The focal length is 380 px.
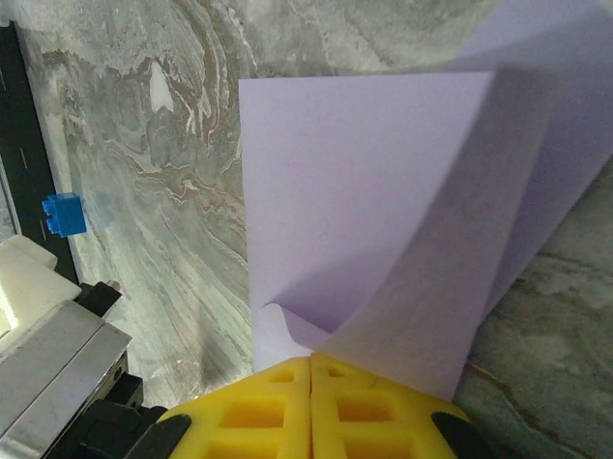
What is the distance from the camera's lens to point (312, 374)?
7.8 cm

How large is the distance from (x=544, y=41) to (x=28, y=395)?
0.120 meters

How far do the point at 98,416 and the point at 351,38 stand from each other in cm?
16.0

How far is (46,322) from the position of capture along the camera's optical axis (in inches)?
3.95

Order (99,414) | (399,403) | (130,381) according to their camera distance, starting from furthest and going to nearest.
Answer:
(130,381), (99,414), (399,403)

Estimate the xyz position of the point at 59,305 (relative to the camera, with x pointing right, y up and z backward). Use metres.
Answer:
(-0.069, -0.021, -0.105)

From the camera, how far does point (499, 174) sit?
5.1cm

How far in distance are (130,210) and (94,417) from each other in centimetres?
10.4

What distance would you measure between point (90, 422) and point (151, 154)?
0.355 ft

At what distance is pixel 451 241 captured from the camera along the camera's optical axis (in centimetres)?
5.9

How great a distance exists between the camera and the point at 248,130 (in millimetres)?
98

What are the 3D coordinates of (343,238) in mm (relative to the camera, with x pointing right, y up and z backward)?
(8, -2, -78)

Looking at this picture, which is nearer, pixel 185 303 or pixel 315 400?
pixel 315 400

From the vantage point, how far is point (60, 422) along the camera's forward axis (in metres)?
0.088

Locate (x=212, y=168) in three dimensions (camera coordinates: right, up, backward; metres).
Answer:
(-0.030, 0.019, -0.119)

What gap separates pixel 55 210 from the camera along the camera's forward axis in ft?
1.026

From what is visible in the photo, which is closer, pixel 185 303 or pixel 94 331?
pixel 94 331

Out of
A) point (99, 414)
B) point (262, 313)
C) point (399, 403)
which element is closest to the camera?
point (399, 403)

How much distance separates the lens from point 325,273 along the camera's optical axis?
0.278 ft

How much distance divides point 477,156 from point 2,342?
0.115 metres

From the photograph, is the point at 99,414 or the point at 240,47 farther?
the point at 99,414

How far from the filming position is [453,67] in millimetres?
54

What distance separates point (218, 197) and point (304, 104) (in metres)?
0.052
